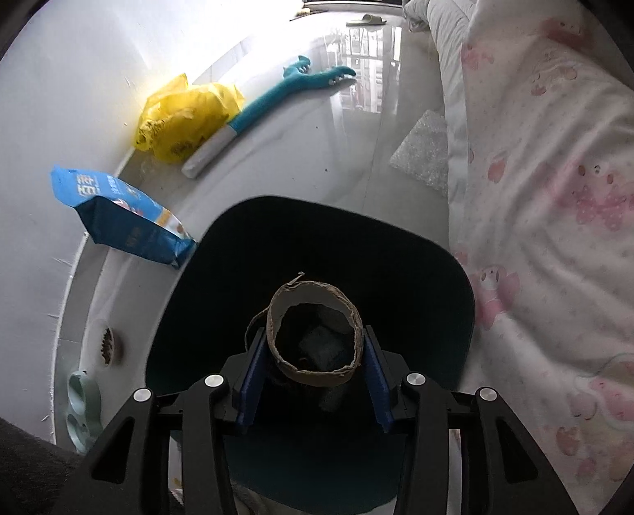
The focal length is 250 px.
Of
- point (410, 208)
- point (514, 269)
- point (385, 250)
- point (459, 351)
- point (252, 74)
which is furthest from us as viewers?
point (252, 74)

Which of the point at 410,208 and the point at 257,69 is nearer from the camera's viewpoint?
the point at 410,208

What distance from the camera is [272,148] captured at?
0.61 m

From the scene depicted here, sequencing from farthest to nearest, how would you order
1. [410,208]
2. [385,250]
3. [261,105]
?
[261,105] → [410,208] → [385,250]

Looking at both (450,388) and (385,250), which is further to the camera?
(385,250)

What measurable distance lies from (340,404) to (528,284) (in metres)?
0.35

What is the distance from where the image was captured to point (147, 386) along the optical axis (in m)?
0.15

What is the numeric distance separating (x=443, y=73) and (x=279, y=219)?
1.498 feet

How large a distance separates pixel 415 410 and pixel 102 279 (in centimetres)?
82.9

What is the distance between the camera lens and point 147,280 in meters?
0.52

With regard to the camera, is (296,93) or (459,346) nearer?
(459,346)

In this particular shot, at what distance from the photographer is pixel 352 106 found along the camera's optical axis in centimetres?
63.7

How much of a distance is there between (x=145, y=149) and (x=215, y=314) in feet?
2.05

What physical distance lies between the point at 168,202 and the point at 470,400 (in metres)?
0.73

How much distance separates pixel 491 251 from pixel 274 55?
1191 mm

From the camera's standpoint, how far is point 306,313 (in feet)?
1.36

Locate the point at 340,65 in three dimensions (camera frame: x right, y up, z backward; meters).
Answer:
(0.089, 0.732, -0.749)

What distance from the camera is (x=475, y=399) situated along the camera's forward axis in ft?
0.20

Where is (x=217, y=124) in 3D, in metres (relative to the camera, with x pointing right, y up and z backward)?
(-0.280, 0.382, -0.605)

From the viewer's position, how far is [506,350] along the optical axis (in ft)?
0.35

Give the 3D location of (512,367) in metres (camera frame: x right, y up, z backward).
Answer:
(0.105, -0.057, -0.094)

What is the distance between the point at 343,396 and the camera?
360 mm

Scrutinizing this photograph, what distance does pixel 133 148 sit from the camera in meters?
0.58
